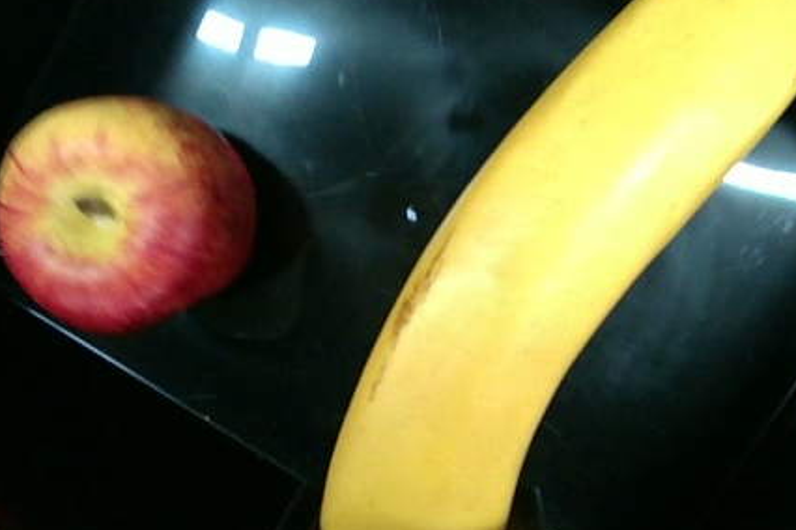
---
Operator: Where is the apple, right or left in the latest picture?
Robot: Left.
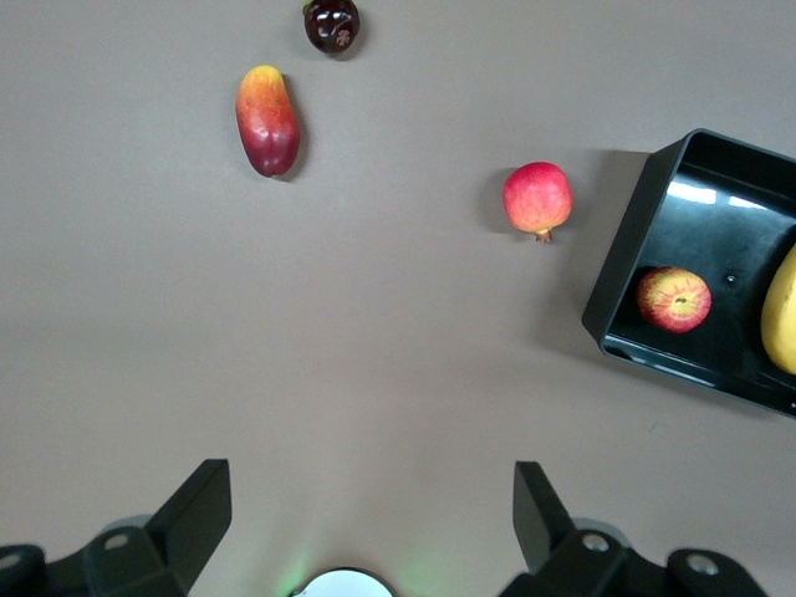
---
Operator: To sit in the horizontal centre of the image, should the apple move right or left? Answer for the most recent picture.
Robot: Left.
